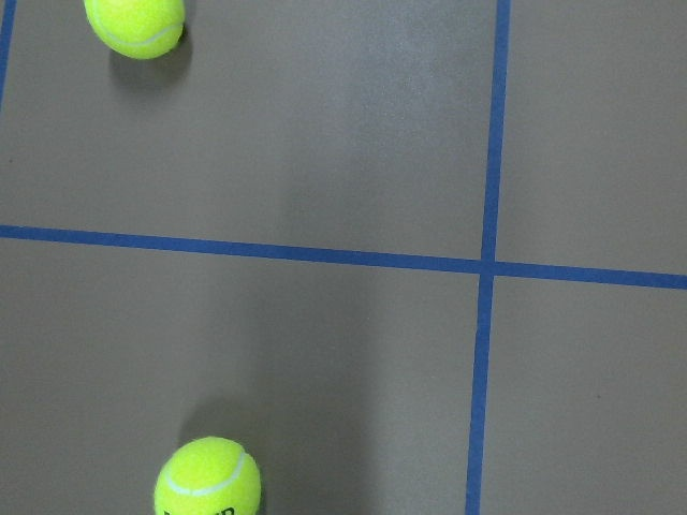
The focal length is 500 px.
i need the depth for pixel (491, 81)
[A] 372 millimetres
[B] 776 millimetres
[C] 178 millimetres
A
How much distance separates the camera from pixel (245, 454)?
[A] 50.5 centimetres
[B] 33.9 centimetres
B
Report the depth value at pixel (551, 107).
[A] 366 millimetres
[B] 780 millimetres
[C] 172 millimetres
A
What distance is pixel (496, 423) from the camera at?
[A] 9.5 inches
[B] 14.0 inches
B
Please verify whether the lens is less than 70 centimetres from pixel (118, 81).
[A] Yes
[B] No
A
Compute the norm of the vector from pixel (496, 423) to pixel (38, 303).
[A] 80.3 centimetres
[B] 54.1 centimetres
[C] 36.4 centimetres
C
